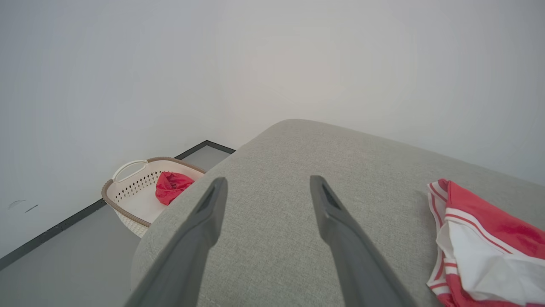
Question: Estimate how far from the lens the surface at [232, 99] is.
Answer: 37.0 in

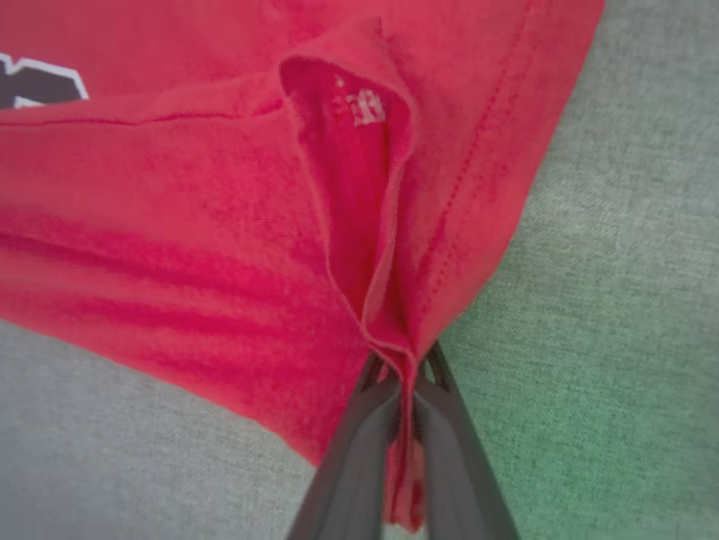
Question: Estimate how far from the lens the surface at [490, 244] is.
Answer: 3.6 in

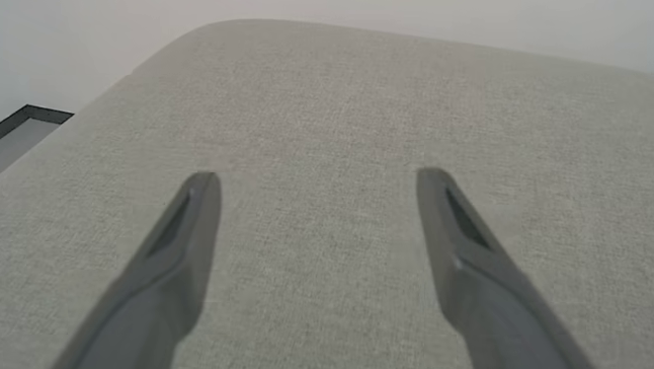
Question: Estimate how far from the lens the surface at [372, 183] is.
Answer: 11.7 in

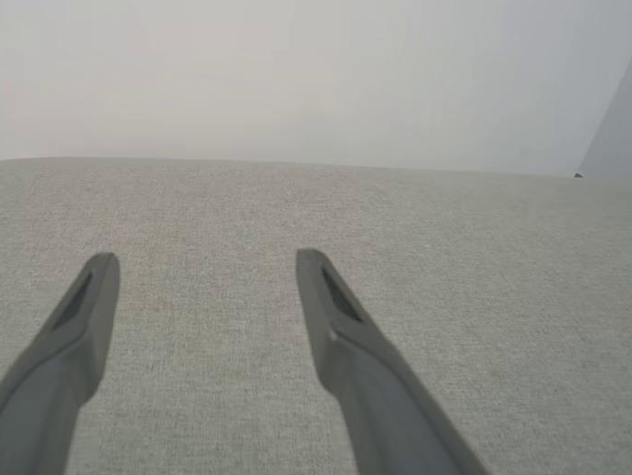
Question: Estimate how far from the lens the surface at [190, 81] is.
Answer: 24.1 in

